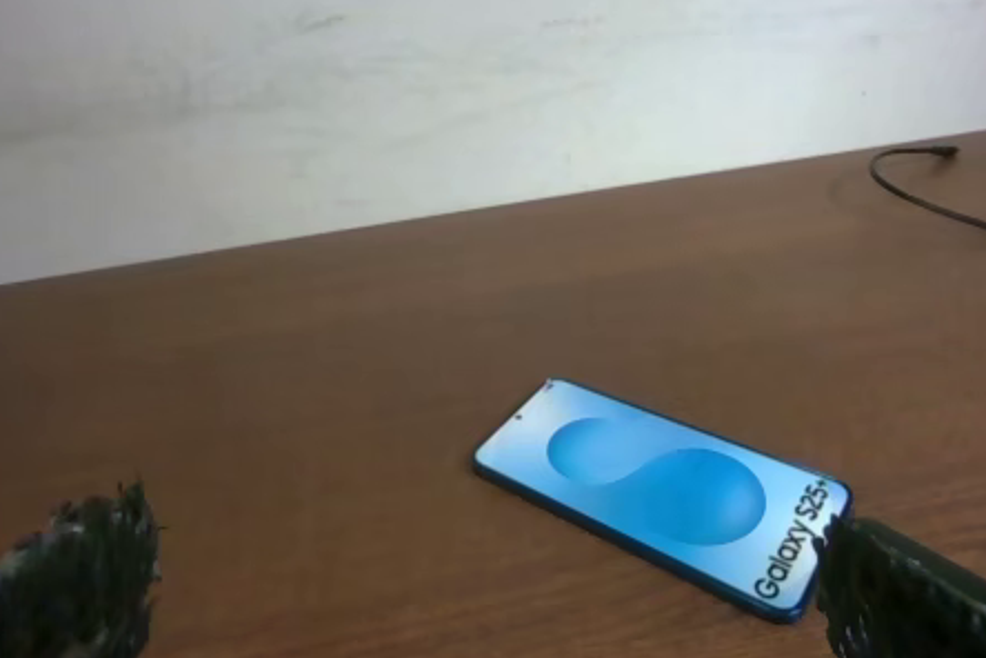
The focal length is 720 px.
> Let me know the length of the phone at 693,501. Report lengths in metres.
0.154 metres.
